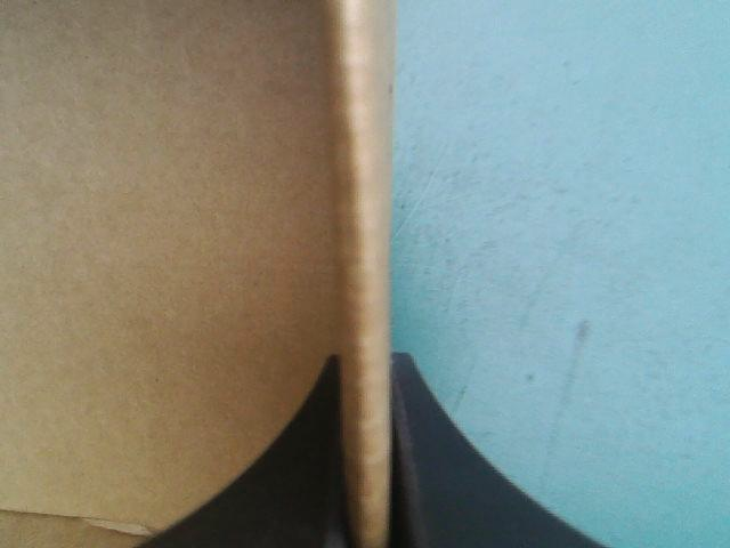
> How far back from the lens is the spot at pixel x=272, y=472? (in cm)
The depth is 7.6 cm.
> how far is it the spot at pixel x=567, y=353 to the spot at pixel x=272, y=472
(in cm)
That's roughly 26.3 cm.
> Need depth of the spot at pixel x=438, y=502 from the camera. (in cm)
That's 6.9 cm.
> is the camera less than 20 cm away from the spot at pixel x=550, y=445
No.
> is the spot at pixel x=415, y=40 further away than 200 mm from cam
Yes.
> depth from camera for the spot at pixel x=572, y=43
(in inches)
I'd say 12.2 in.
